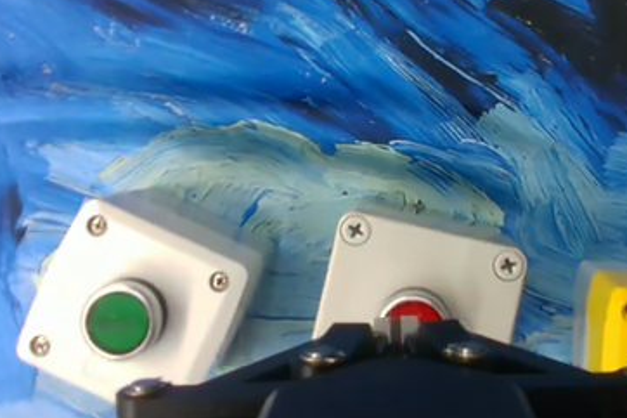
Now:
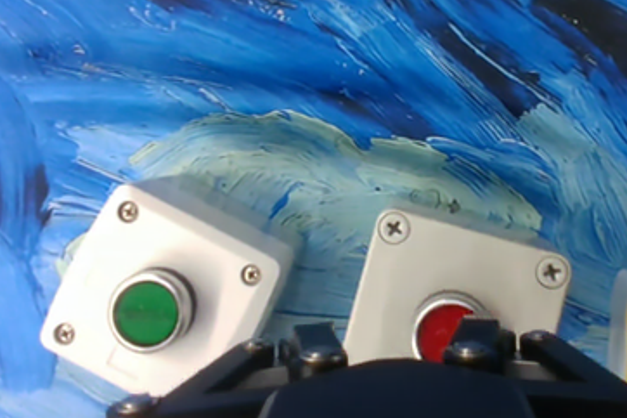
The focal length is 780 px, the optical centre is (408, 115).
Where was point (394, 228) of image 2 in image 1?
[355, 230]
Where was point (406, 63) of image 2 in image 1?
[366, 70]
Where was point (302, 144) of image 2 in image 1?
[269, 153]
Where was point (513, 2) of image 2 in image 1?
[468, 7]
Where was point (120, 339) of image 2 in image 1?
[94, 348]
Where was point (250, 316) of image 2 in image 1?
[220, 321]
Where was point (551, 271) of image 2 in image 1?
[508, 264]
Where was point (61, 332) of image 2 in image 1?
[36, 344]
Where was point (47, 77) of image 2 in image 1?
[16, 98]
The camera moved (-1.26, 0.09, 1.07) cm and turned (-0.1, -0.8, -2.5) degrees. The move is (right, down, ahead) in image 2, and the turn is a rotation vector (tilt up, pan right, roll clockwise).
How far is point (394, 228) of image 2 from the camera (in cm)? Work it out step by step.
In image 1: (355, 230)
Lens distortion: small
With the camera's turn undone = (355, 230) rotated by (0.1, 0.8, 2.5) degrees = (361, 226)
Disparity in x = 361 − 394 = -33 px
Pixels from centre = 361 − 408 = -47 px
Depth = (focal length × move right − pixels from centre × move ahead) ÷ disparity = (780 × (-1.26) − (-47) × 1.07) ÷ (-33) = (-982.8 − (-50.29)) ÷ (-33) = -932.51 ÷ (-33) = 28.3 cm
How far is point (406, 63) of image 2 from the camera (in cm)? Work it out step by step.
In image 1: (366, 70)
Lens distortion: small
With the camera's turn undone = (366, 70) rotated by (0.1, 0.8, 2.5) degrees = (379, 67)
Disparity in x = 379 − 406 = -27 px
Pixels from centre = 379 − 408 = -29 px
Depth = (focal length × move right − pixels from centre × move ahead) ÷ disparity = (780 × (-1.26) − (-29) × 1.07) ÷ (-27) = (-982.8 − (-31.03)) ÷ (-27) = -951.77 ÷ (-27) = 35.3 cm
